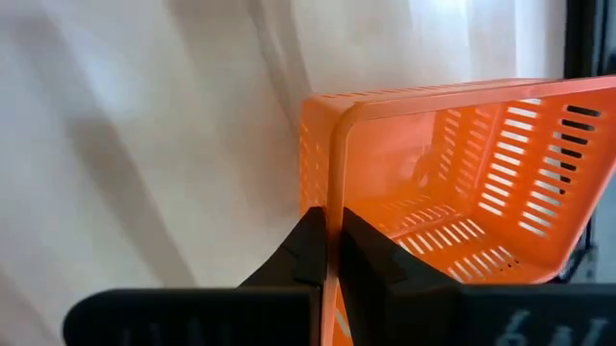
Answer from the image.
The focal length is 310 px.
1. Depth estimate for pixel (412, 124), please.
19.5 centimetres
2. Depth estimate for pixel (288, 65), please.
16.8 centimetres
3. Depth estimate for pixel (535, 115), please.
17.1 centimetres
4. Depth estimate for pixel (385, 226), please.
19.3 centimetres
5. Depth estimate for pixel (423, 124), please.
19.8 centimetres
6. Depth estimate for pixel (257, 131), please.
17.1 centimetres
